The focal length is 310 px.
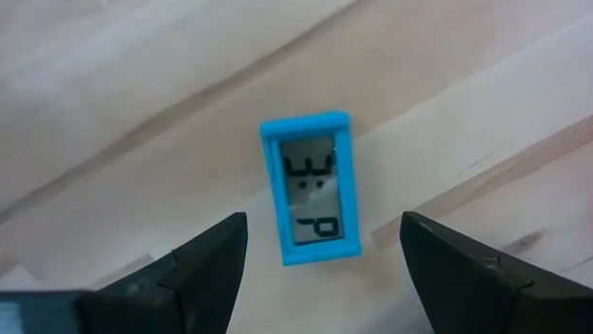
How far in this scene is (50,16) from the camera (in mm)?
120

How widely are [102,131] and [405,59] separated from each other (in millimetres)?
133

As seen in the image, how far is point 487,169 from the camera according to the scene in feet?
0.485

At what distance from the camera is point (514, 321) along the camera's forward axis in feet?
0.190

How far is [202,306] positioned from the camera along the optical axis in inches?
2.68

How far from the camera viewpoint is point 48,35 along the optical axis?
0.121 meters

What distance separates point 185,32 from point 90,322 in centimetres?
11.6

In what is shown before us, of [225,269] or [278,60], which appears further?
[278,60]

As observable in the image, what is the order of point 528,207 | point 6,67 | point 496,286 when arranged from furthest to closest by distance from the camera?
point 528,207, point 6,67, point 496,286

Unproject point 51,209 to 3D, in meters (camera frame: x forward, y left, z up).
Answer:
(0.138, 0.111, -0.019)

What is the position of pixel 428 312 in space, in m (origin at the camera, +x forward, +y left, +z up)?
(0.089, -0.038, -0.042)

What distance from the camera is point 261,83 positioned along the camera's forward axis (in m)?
0.131

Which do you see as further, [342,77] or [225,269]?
[342,77]

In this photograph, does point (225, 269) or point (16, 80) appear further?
point (16, 80)

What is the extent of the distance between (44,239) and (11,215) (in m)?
0.017

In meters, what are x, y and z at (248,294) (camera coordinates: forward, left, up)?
(0.156, 0.024, -0.064)

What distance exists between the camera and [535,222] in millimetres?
157

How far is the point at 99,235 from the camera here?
0.469ft

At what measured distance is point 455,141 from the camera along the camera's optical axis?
14.3cm

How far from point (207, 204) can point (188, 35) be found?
7.2cm

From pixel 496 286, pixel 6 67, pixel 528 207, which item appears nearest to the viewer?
pixel 496 286

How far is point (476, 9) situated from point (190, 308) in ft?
0.496

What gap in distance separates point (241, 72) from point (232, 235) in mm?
73
